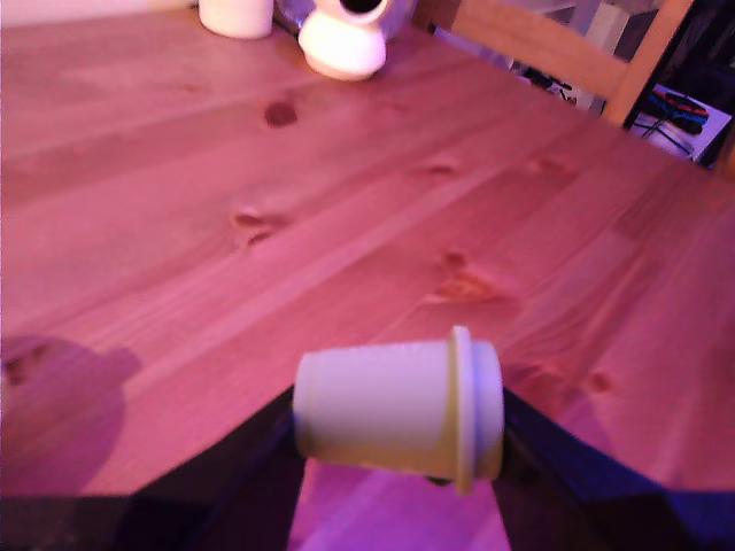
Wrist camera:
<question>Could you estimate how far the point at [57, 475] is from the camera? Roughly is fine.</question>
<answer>189 mm</answer>
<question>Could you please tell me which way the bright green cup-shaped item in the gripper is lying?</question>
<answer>On its side, but it's whitish, not green.</answer>
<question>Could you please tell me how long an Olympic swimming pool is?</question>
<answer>50 metres.</answer>
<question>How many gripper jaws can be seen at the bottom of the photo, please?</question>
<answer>There are two gripper jaws in view.</answer>
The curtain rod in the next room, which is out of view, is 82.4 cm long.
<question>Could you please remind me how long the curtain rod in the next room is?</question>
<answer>The curtain rod is 82.4 cm long.</answer>
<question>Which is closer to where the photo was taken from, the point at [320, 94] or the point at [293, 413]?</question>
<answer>the point at [293, 413]</answer>
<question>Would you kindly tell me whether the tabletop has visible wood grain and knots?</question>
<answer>Yes, the tabletop shows wood grain and knots.</answer>
